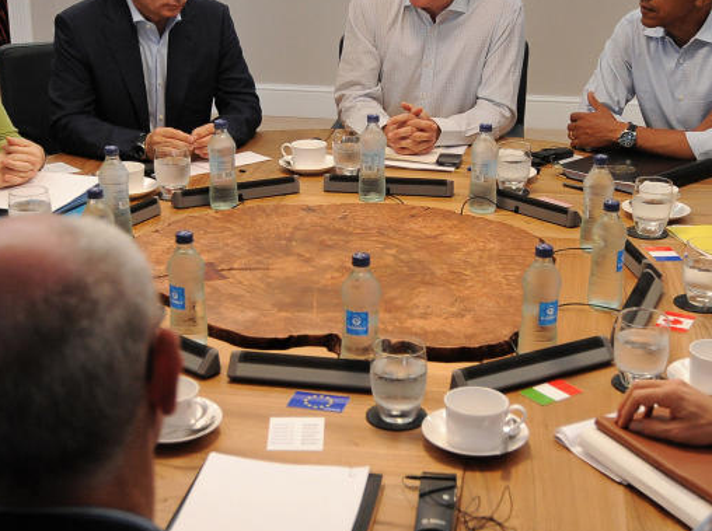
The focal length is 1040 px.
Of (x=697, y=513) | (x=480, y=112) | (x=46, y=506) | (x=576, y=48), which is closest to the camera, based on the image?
(x=46, y=506)

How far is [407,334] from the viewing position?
6.57 feet

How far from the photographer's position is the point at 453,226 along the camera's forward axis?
2685mm

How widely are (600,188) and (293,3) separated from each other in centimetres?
356

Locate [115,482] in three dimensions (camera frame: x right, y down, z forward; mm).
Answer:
(-208, 190, 922)

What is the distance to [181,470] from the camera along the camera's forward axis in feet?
5.17

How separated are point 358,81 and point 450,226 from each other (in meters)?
1.35

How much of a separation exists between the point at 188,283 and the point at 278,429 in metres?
0.46

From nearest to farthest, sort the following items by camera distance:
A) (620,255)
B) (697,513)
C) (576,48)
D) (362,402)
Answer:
(697,513), (362,402), (620,255), (576,48)

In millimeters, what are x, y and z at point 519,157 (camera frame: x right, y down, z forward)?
(476, -313, 3034)

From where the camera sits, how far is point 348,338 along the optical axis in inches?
77.1

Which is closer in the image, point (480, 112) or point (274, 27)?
point (480, 112)

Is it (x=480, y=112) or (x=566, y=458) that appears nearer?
(x=566, y=458)

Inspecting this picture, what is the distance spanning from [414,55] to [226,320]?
2044 mm

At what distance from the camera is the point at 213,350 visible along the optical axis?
1888mm

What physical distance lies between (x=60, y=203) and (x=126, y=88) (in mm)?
958

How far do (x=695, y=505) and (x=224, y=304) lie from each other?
109 cm

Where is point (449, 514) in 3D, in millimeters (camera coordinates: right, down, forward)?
(128, 345, 1419)

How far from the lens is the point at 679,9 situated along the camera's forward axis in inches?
141

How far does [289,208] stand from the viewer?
2.82 m

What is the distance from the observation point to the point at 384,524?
143 cm

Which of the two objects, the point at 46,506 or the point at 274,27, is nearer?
the point at 46,506

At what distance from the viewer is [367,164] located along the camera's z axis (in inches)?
113
